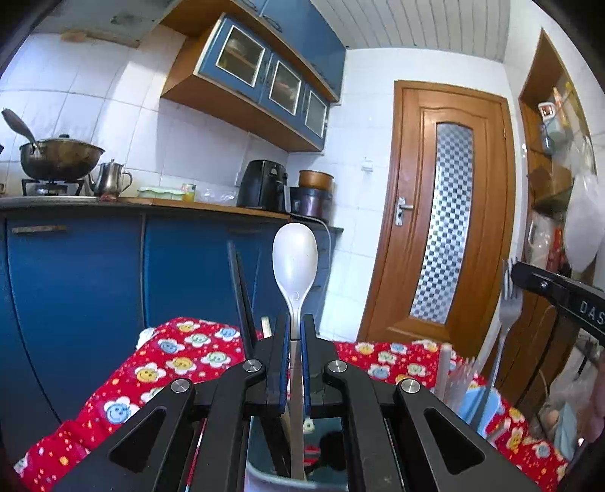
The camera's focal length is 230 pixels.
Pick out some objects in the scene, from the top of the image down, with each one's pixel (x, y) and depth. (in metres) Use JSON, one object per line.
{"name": "brown pot", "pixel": [309, 179], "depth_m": 1.390}
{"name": "silver kettle", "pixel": [108, 181], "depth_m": 0.636}
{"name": "black air fryer", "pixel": [263, 186], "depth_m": 1.115}
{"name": "white plastic bag", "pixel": [227, 197], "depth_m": 0.985}

